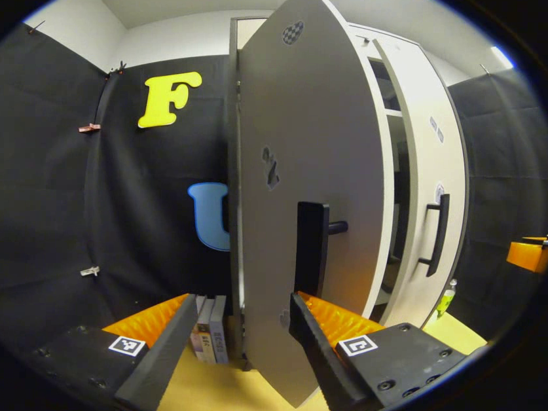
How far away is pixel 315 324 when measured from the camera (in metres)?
0.095

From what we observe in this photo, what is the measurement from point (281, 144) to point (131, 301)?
3.469ft

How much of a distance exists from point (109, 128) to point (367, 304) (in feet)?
3.540

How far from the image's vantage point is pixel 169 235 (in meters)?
0.806

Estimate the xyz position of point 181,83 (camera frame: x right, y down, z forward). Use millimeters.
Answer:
(-414, -655, 752)

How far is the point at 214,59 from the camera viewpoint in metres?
0.779

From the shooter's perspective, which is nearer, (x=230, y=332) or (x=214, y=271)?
(x=230, y=332)

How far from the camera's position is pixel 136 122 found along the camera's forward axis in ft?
2.343

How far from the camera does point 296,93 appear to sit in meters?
0.199

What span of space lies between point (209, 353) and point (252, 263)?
0.449m

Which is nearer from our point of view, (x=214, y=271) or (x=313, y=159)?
(x=313, y=159)

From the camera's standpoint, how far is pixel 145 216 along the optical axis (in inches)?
30.25

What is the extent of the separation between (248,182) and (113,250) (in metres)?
0.818

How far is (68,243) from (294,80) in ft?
3.012

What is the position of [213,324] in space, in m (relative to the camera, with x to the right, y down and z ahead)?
(-0.144, 0.358, 0.451)

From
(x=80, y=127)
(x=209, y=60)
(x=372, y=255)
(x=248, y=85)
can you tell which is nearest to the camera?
(x=372, y=255)

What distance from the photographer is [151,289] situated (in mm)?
786

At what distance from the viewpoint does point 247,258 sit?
355mm

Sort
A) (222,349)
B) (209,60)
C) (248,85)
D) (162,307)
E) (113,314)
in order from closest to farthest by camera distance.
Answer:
1. (162,307)
2. (248,85)
3. (222,349)
4. (113,314)
5. (209,60)

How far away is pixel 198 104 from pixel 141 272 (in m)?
0.914

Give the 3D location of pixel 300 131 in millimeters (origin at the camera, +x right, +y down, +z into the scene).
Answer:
(29, -86, 203)

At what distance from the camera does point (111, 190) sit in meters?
0.700

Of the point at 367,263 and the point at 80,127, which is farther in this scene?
the point at 80,127
